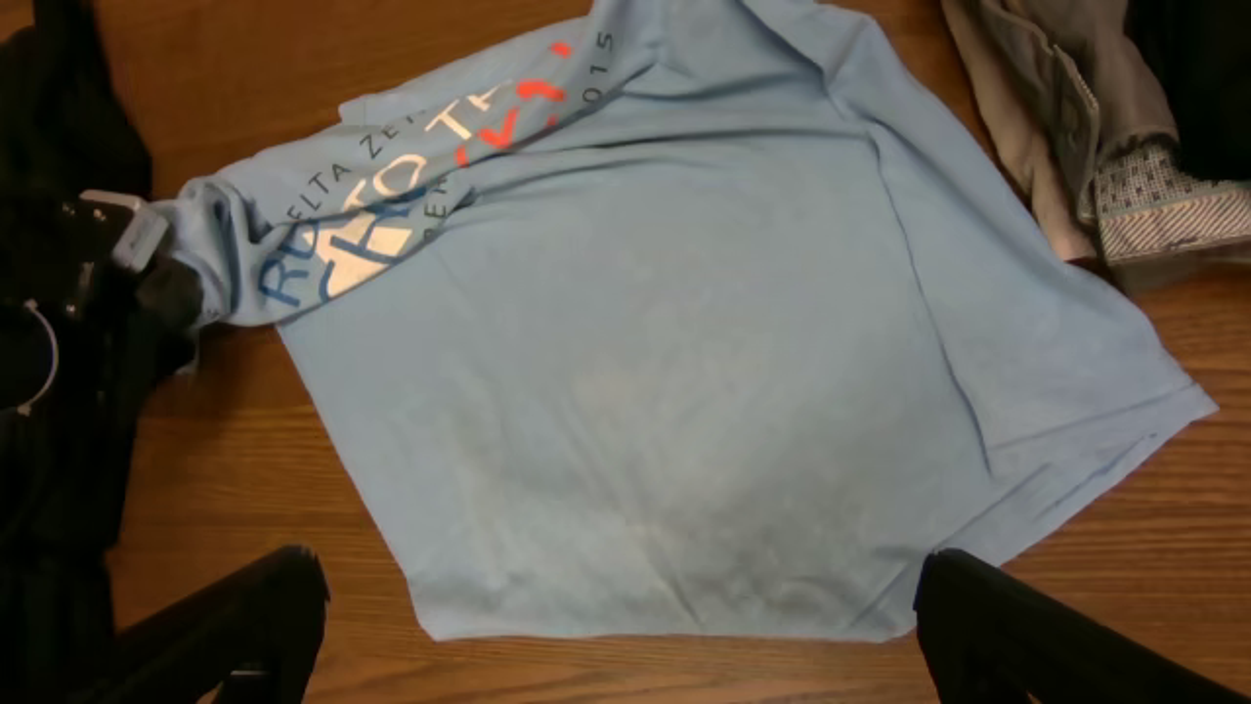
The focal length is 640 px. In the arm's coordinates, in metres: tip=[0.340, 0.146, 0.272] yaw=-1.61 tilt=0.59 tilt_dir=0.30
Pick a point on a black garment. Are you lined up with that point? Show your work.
Black garment: at (1187, 32)
Where the gripper would land: (725, 467)
Offset right in the picture ≈ 0.185 m
Offset up in the picture ≈ 0.175 m
Picture right, in the arm's axes = (cos(yaw), sin(yaw)) = (cos(-1.61), sin(-1.61)) = (-0.039, -0.999)
Picture up, in the arm's axes = (-sin(yaw), cos(yaw)) = (0.999, -0.039)
Move = offset right × picture right + offset up × picture up = 0.185 × (-0.039, -0.999) + 0.175 × (0.999, -0.039) = (0.168, -0.192) m
New position = tip + move = (0.340, 0.146) + (0.168, -0.192) = (0.508, -0.046) m
Length of the move = √(0.168² + (-0.192)²) = 0.255 m
Lined up (within 0.02 m)? 0.255 ≥ 0.02, so no
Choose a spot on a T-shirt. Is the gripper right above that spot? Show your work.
T-shirt: at (718, 364)
Where the gripper would land: (725, 467)
Offset right in the picture ≈ -0.003 m
Offset up in the picture ≈ 0.060 m
Picture right, in the arm's axes = (cos(yaw), sin(yaw)) = (cos(-1.61), sin(-1.61)) = (-0.039, -0.999)
Picture up, in the arm's axes = (-sin(yaw), cos(yaw)) = (0.999, -0.039)
Move = offset right × picture right + offset up × picture up = -0.003 × (-0.039, -0.999) + 0.060 × (0.999, -0.039) = (0.060, 0.001) m
New position = tip + move = (0.340, 0.146) + (0.060, 0.001) = (0.400, 0.147) m
Length of the move = √(0.060² + 0.001²) = 0.060 m
Lined up (within 0.02 m)? 0.060 ≥ 0.02, so no
